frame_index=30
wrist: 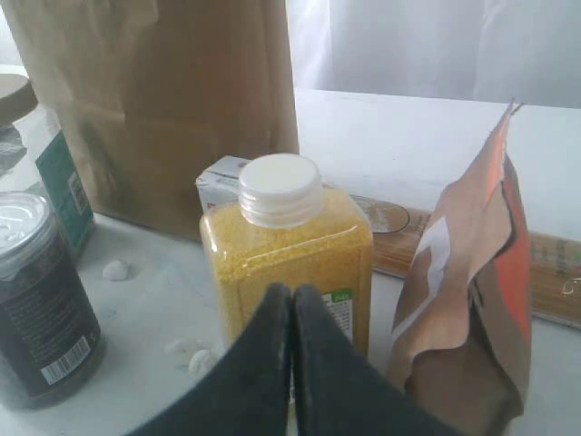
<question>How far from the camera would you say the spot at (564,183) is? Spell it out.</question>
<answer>forty-seven centimetres</answer>
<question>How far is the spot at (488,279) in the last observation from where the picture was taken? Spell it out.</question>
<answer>eighteen centimetres</answer>
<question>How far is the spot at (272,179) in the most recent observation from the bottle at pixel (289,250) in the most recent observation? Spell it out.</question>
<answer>three centimetres</answer>
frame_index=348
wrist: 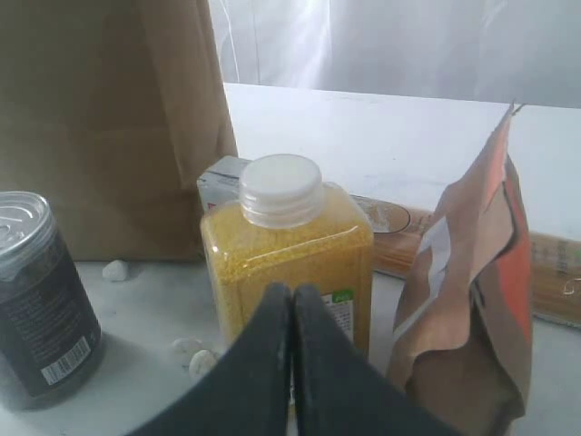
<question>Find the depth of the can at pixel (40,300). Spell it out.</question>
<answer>twenty-six centimetres</answer>
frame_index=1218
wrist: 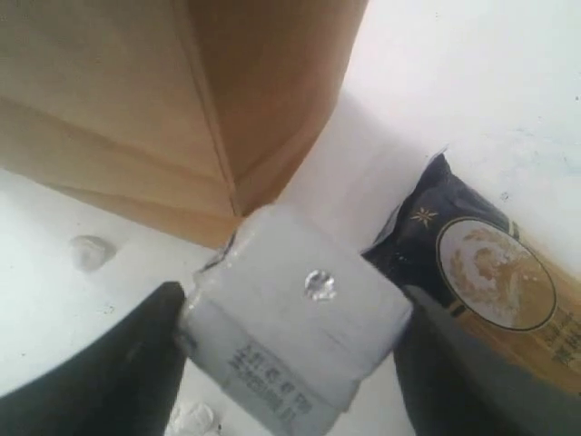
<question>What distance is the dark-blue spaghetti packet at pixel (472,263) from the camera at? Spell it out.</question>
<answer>twenty-six centimetres</answer>
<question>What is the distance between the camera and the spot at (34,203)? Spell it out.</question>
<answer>twenty-nine centimetres</answer>
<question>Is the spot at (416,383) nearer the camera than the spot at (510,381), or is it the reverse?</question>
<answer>the spot at (510,381)</answer>
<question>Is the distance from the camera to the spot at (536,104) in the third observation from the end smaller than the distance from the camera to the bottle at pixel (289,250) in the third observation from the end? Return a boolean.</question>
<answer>false</answer>
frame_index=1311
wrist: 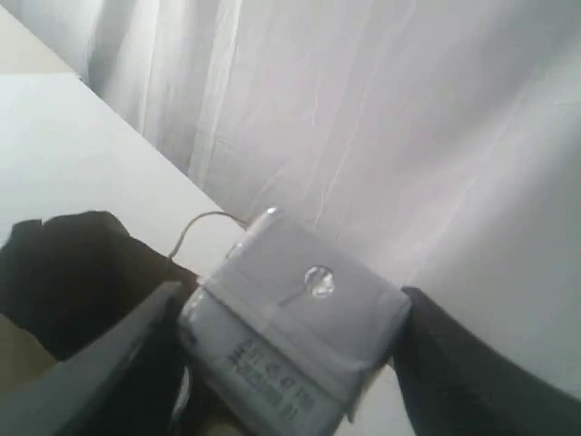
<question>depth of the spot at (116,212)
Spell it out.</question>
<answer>seventy-nine centimetres</answer>
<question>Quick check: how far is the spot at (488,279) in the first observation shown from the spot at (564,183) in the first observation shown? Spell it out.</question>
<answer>thirty-six centimetres</answer>
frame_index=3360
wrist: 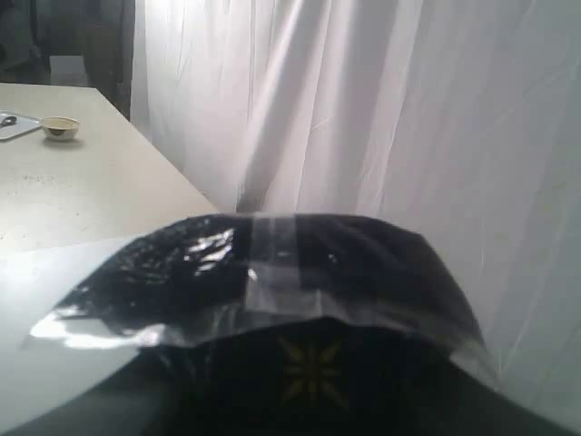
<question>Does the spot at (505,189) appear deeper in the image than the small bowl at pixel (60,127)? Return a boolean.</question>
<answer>false</answer>
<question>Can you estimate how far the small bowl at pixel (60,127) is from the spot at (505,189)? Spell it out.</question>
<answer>one hundred forty-two centimetres</answer>
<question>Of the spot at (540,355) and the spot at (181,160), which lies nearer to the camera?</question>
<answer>the spot at (540,355)</answer>
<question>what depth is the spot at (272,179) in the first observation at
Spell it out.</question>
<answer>twenty-one centimetres</answer>
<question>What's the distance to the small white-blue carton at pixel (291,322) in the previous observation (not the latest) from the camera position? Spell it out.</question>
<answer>ten centimetres</answer>
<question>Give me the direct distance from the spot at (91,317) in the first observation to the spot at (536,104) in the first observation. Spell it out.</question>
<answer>sixty-eight centimetres</answer>
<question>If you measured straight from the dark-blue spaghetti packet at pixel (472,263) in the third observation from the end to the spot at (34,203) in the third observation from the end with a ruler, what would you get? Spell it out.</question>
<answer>twenty-seven centimetres</answer>
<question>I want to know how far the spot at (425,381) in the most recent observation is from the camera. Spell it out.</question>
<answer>seven centimetres</answer>
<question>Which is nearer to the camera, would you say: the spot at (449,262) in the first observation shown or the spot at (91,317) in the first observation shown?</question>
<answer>the spot at (449,262) in the first observation shown</answer>
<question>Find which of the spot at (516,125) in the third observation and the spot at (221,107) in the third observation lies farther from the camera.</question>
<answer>the spot at (516,125) in the third observation</answer>
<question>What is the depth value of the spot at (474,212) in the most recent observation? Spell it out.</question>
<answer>sixty-nine centimetres</answer>
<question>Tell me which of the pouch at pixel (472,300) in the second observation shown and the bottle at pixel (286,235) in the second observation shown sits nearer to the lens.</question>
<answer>the pouch</answer>
